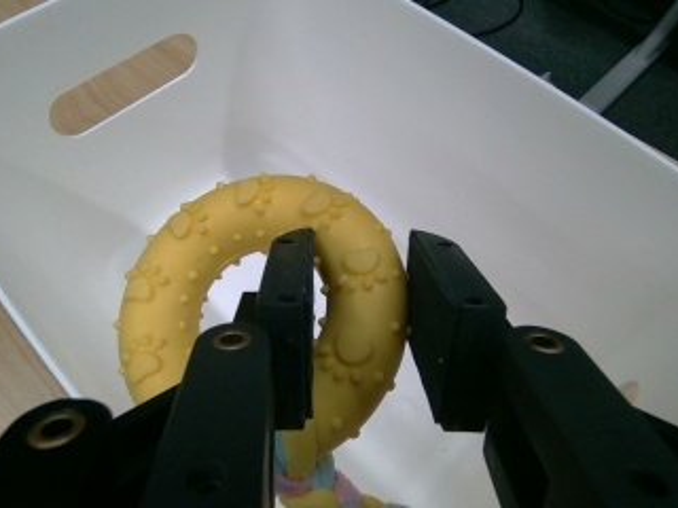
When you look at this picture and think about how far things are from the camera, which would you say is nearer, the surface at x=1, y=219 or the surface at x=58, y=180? the surface at x=1, y=219
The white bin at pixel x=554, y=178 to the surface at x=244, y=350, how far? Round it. 7 inches
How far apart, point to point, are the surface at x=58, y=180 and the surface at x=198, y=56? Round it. 4 inches
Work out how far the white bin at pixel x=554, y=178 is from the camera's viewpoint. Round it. 8 inches
